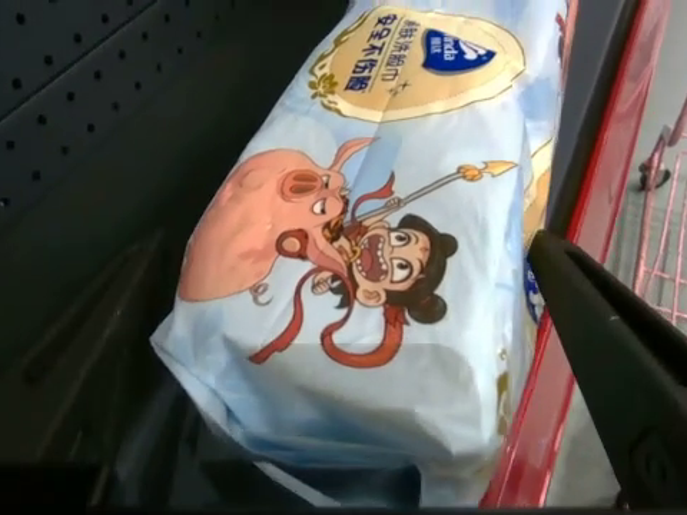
(1) Of pixel (83, 118) and pixel (584, 195), is the latter farther from the camera? Return a boolean.
Solution: false
(2) Say the depth of pixel (27, 150). Tell me briefly.
Solution: 0.29 m from the camera.
(3) From this vantage point, how far off is pixel (109, 110)? Tell me briefly.
Solution: The camera is 0.33 m from pixel (109, 110).
(4) Report the depth value at pixel (222, 27). Tell me briefly.
Solution: Looks like 0.40 m.
(5) Who's closer to the camera, pixel (78, 30) or pixel (219, 96)? Tell me briefly.
Solution: Pixel (78, 30) is the nearer one.
